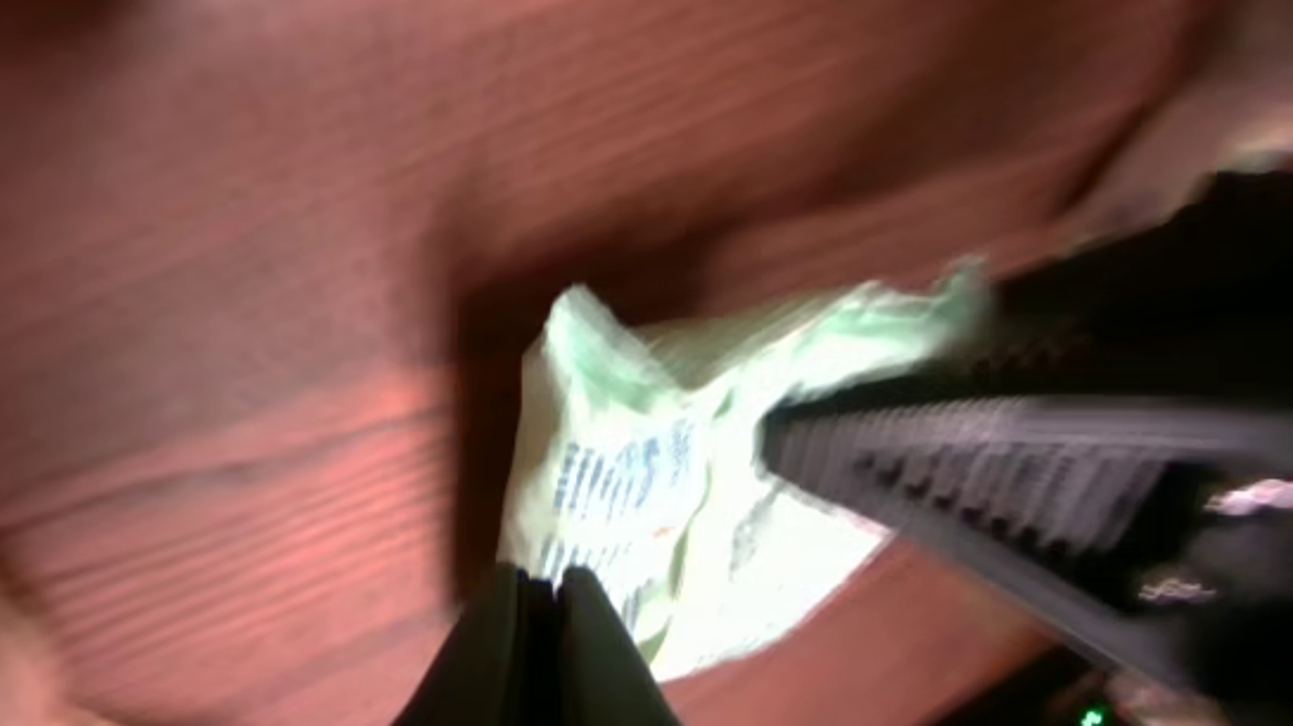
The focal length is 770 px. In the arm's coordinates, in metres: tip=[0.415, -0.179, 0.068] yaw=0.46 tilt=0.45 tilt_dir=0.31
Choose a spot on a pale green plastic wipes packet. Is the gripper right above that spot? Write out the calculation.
Pale green plastic wipes packet: pixel (646, 501)
Going straight down, the gripper lands at: (375, 335)
Gap right in the image ≈ 0.050 m
Gap up in the image ≈ -0.041 m
Image right, in the arm's axes = (cos(yaw), sin(yaw)) = (cos(0.46), sin(0.46)) = (0.896, 0.444)
Image up, in the arm's axes = (-sin(yaw), cos(yaw)) = (-0.444, 0.896)
Move = gap right × image right + gap up × image up = 0.050 × (0.896, 0.444) + (-0.041) × (-0.444, 0.896) = (0.063, -0.015) m
Goal = tip + move = (0.415, -0.179) + (0.063, -0.015) = (0.478, -0.194) m
Length of the move = √(0.063² + (-0.015)²) = 0.065 m
Lined up (within 0.02 m)? 0.065 ≥ 0.02, so no
